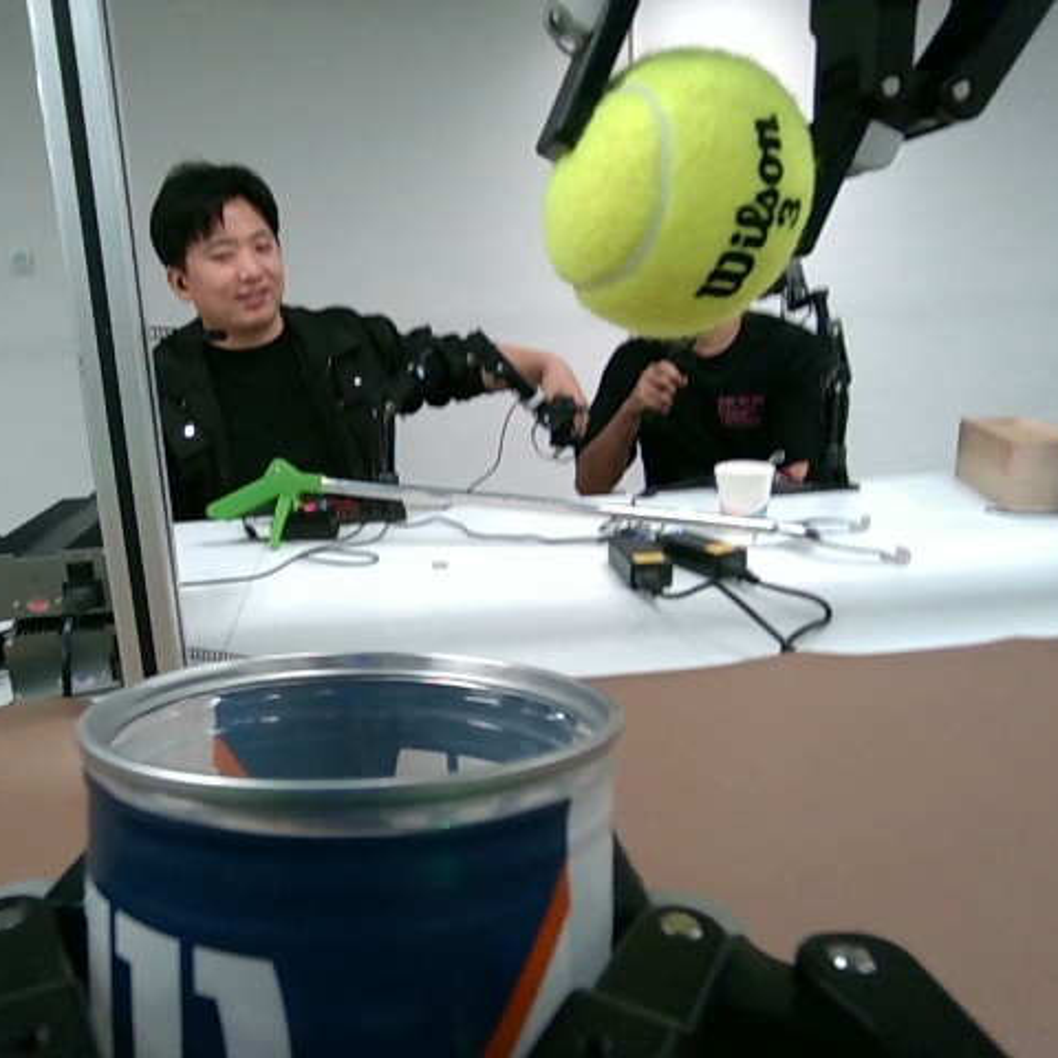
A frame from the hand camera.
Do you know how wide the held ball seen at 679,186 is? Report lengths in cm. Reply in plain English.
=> From the image, the width of the held ball seen at 679,186 is estimated at 8.4 cm.
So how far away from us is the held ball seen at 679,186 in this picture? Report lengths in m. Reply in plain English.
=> The range from the camera to the held ball seen at 679,186 is 0.278 m.
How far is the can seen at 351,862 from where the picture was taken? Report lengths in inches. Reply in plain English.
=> The can seen at 351,862 sits 3.4 in from the camera.
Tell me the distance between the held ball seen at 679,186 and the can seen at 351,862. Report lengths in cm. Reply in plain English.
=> Straight-line distance, the held ball seen at 679,186 to the can seen at 351,862: 25.8 cm.
